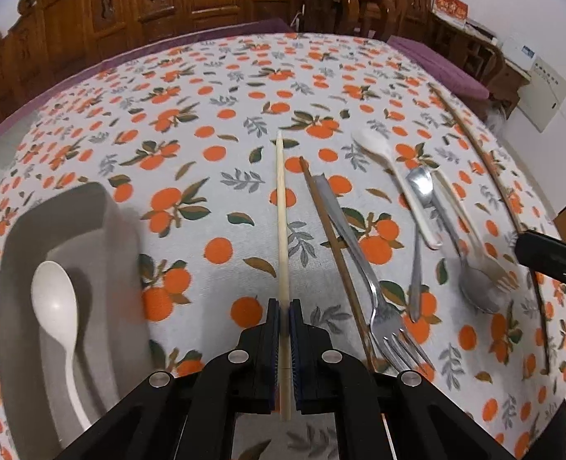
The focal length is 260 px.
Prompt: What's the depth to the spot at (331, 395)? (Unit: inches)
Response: 2.5

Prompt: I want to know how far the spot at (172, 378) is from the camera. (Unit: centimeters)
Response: 6.5

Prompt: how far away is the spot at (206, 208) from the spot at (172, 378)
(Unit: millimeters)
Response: 150

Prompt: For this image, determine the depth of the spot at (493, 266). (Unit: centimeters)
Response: 17.1

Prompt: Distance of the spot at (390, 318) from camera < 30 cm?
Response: Yes.

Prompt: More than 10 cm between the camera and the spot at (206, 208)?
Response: Yes.

